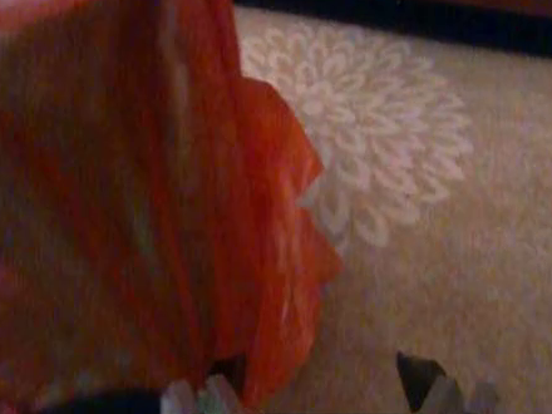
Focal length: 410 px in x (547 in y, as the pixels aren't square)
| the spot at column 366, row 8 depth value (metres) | 0.810 |
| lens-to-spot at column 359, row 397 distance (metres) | 0.343 |
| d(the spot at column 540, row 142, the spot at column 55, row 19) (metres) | 0.571 |
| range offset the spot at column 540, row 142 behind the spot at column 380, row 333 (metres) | 0.152 |
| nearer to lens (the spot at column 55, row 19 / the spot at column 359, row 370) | spot at column 55, row 19 |
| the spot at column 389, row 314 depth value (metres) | 0.390 |
